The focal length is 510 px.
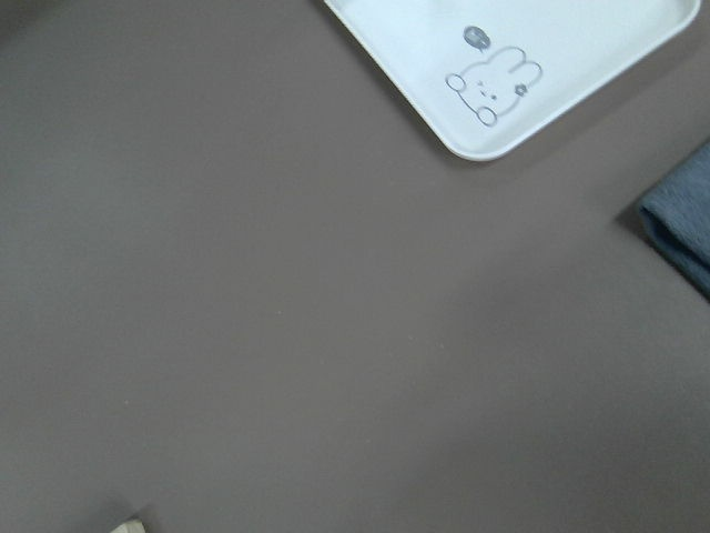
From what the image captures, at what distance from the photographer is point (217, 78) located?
0.49 m

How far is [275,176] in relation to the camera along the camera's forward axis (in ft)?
1.43

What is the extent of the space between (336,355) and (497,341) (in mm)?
114

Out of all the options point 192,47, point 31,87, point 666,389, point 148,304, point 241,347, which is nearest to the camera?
point 666,389

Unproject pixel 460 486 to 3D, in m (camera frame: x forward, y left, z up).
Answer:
(0.328, -0.067, -0.142)

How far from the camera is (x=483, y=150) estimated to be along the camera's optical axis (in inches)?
15.52

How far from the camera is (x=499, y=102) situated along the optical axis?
0.40m

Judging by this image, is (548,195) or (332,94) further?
(332,94)

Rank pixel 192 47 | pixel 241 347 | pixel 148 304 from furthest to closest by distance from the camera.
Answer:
pixel 192 47
pixel 148 304
pixel 241 347

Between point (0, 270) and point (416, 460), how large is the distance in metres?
0.42

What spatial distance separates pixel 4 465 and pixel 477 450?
37.9cm

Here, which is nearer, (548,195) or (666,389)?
(666,389)

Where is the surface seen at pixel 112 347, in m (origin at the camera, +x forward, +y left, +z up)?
(0.427, 0.203, -0.068)

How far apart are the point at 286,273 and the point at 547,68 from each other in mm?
260

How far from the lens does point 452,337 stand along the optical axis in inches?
14.11

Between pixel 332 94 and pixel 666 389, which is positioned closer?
pixel 666 389

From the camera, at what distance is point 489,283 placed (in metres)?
0.36

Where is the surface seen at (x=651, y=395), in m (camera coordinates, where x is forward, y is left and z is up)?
(0.317, -0.183, -0.081)

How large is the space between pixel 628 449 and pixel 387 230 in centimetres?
21.5

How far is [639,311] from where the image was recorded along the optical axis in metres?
0.33

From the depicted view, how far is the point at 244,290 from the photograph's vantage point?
411 millimetres

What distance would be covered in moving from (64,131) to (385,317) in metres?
0.39

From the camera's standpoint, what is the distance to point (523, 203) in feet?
1.23
